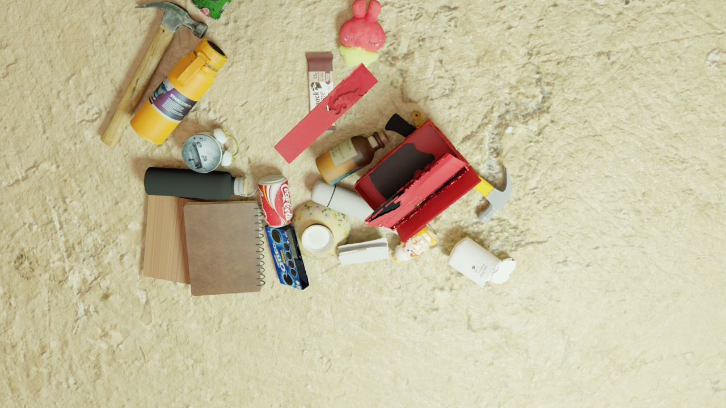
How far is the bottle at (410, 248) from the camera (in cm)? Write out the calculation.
Edges: (393, 259), (434, 234)
Real size across the line of sight ≈ 10.7 cm
Apparent size = sqrt((434 - 393)^2 + (259 - 234)^2) = 48 px
Focal length ≈ 520 px
Distance from the camera = focal length * real size / apparent size = 520 * 10.7 / 48 = 115.9 cm
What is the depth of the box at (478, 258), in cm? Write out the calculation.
Edges: (451, 250), (509, 278)
Real size across the line of sight ≈ 14.6 cm
Apparent size = sqrt((509 - 451)^2 + (278 - 250)^2) = 64 px
Distance from the camera = focal length * real size / apparent size = 520 * 14.6 / 64 = 118.6 cm
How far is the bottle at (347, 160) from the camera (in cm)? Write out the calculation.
Edges: (320, 173), (386, 135)
Real size across the line of sight ≈ 16.1 cm
Apparent size = sqrt((386 - 320)^2 + (173 - 135)^2) = 76 px
Distance from the camera = focal length * real size / apparent size = 520 * 16.1 / 76 = 110.2 cm
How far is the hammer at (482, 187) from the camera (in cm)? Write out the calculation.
Edges: (394, 114), (495, 213)
Real size across the line of sight ≈ 30.2 cm
Apparent size = sqrt((495 - 394)^2 + (213 - 114)^2) = 141 px
Distance from the camera = focal length * real size / apparent size = 520 * 30.2 / 141 = 111.4 cm
